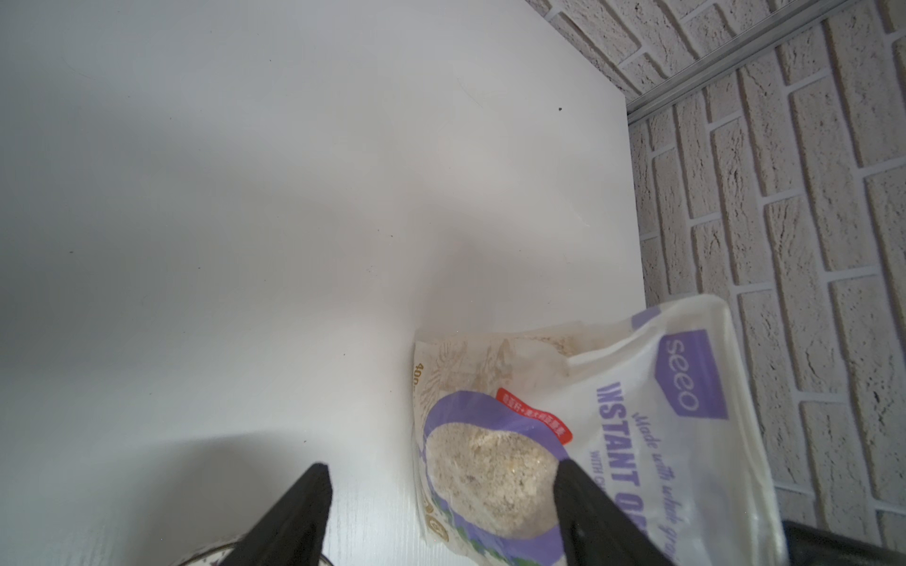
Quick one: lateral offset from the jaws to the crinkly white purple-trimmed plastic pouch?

3.3 inches to the right to line up with the crinkly white purple-trimmed plastic pouch.

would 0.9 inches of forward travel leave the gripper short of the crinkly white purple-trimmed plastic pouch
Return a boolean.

True

